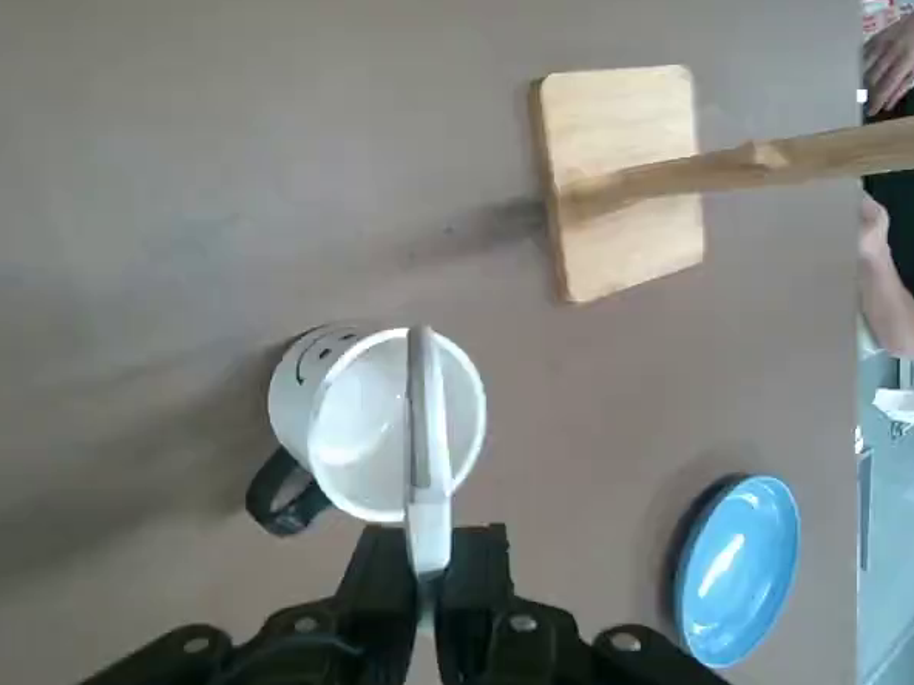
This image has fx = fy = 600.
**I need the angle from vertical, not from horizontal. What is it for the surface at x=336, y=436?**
88 degrees.

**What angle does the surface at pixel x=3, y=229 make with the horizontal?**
0 degrees.

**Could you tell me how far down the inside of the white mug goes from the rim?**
80 millimeters.

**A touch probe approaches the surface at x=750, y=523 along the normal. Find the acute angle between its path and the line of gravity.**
7 degrees.

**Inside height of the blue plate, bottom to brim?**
18 millimeters.

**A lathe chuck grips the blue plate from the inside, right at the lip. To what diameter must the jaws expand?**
181 millimeters.

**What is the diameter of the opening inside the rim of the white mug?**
89 millimeters.

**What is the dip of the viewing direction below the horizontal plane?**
58 degrees.

